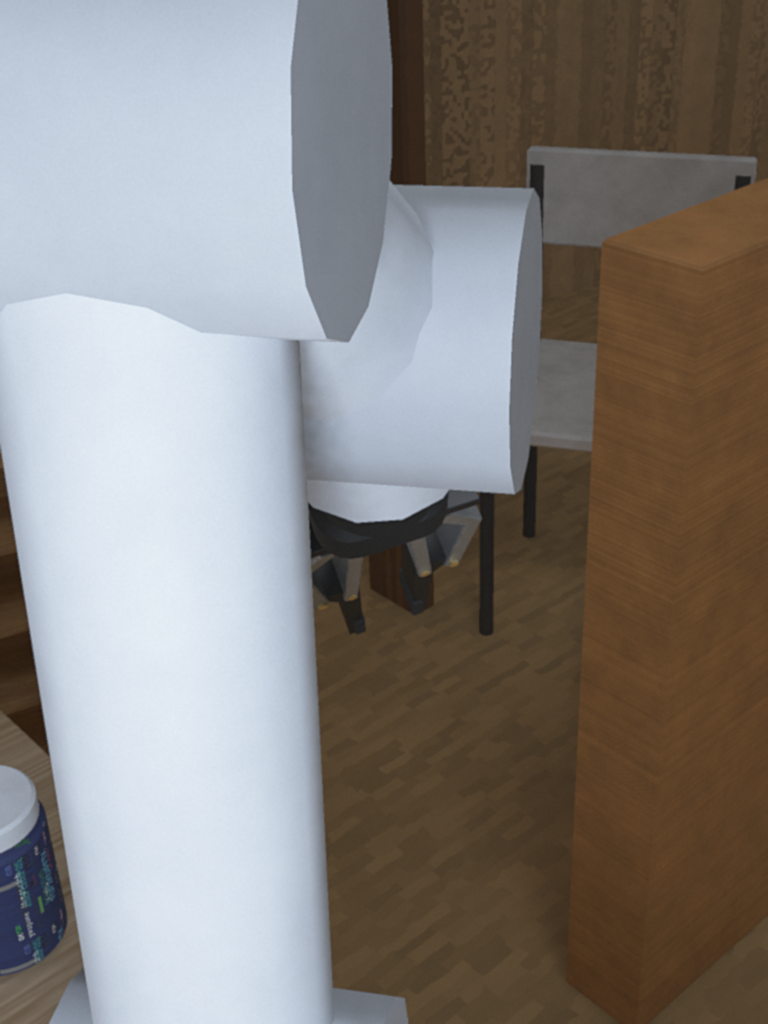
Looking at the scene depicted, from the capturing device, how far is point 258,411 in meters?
0.336

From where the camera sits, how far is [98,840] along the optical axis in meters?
0.385

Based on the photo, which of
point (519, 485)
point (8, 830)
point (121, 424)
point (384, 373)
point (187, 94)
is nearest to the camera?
point (187, 94)

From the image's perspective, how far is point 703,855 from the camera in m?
1.764

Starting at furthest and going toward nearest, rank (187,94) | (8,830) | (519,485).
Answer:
(8,830) > (519,485) > (187,94)

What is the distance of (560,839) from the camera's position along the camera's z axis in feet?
7.067

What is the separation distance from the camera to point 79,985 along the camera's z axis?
0.478 meters

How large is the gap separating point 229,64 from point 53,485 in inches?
4.62

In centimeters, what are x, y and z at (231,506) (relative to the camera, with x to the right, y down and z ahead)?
(-3.8, -0.1, 33.9)

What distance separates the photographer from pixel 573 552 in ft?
9.498

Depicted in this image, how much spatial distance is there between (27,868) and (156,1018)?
0.339 metres

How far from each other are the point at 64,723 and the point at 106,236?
0.147m

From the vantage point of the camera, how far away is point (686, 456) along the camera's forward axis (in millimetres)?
1380

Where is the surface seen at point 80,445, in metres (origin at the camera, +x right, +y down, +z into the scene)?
(-0.073, -0.016, 0.325)

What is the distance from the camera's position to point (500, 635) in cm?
264.1

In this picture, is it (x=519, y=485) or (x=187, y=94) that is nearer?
(x=187, y=94)

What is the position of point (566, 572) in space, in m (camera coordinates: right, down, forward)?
(0.383, 0.127, 2.828)

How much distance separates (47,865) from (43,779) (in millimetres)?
160

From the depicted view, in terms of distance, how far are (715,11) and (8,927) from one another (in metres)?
3.871

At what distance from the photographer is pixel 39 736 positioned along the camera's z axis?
2201 millimetres

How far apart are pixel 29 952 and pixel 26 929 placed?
0.056ft

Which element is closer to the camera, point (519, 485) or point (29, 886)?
point (519, 485)

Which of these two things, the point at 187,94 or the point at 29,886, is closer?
the point at 187,94
